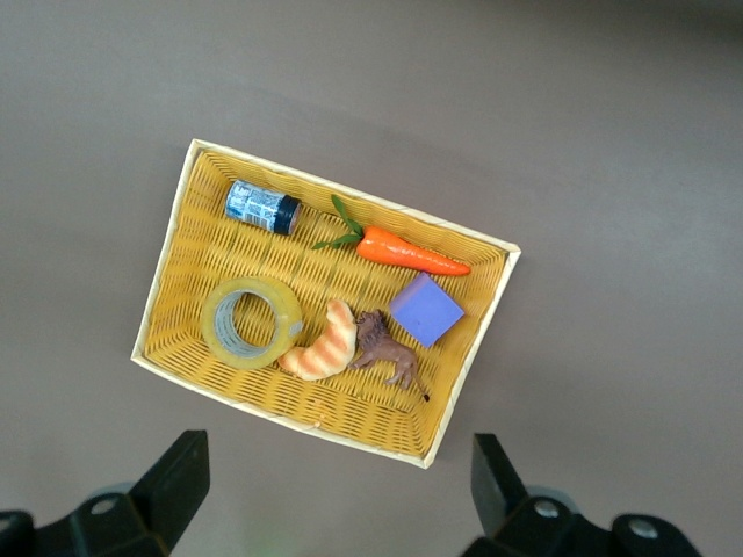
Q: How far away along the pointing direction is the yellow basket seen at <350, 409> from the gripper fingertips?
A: Roughly 40.1 cm ahead of the tips.
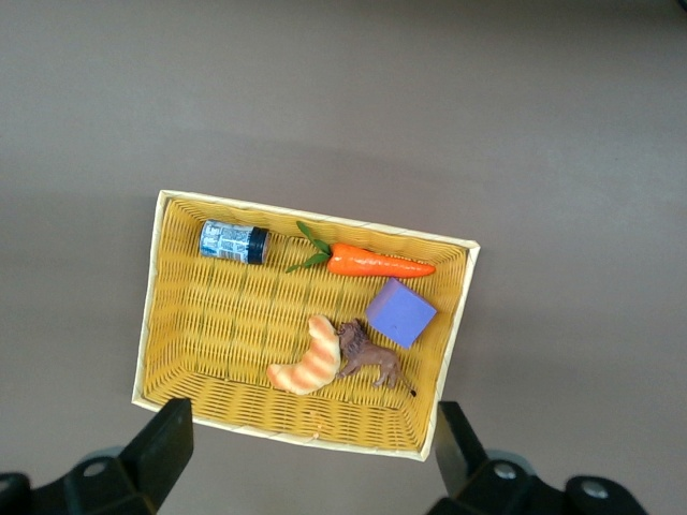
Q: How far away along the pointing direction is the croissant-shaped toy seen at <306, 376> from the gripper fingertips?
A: Roughly 36.9 cm ahead of the tips.
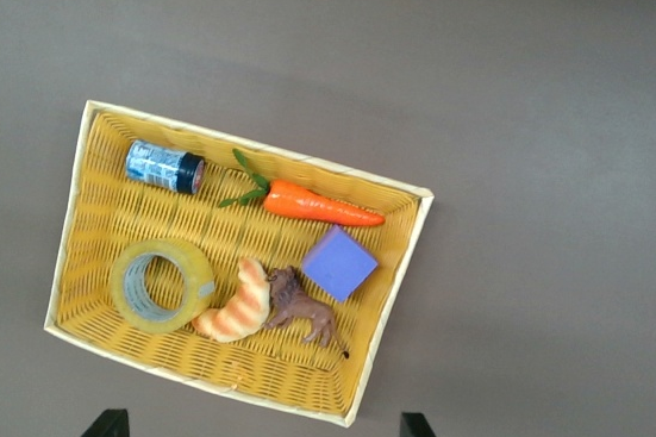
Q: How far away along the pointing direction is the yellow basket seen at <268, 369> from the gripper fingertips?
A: Roughly 40.3 cm ahead of the tips.
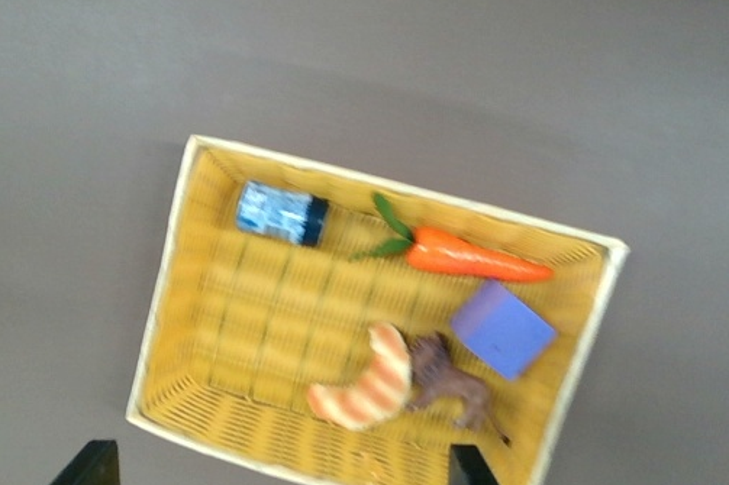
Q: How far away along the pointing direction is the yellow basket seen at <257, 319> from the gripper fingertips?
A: Roughly 40.1 cm ahead of the tips.
